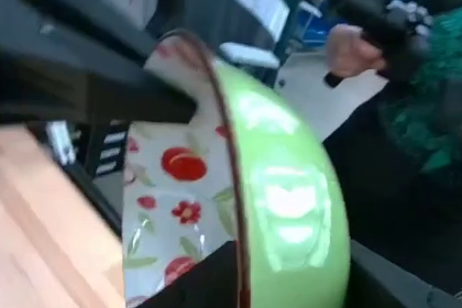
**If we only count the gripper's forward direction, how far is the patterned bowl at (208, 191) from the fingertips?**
4.8cm

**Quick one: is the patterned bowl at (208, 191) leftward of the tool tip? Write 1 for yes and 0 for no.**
1

